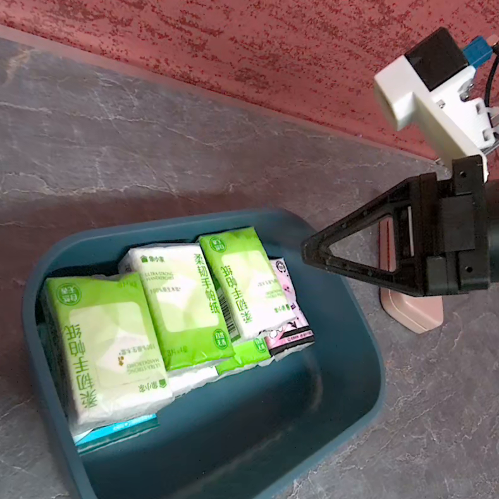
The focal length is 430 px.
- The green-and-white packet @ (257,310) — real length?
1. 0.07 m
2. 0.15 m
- 1.
